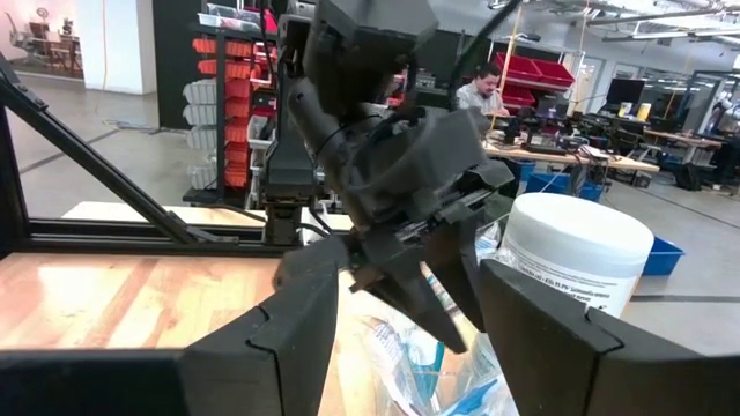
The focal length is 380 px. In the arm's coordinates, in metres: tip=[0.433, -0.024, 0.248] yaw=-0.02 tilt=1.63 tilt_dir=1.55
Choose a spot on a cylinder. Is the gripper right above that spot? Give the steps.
Cylinder: pixel (579, 244)
Going straight down, the gripper lands: below the picture
Error right in the picture ≈ 0.143 m
Error up in the picture ≈ 0.146 m
Picture right, in the arm's axes = (cos(yaw), sin(yaw)) = (cos(-0.02), sin(-0.02)) = (1.000, -0.020)
Picture up, in the arm's axes = (-sin(yaw), cos(yaw)) = (0.020, 1.000)
Move = error right · picture right + error up · picture up = 0.143 · (1.000, -0.020) + 0.146 · (0.020, 1.000) = (0.146, 0.143) m
New position = tip + move = (0.433, -0.024) + (0.146, 0.143) = (0.579, 0.119) m
Distance to move = √(0.146² + 0.143²) = 0.204 m
Lined up (within 0.02 m)? 0.204 ≥ 0.02, so no
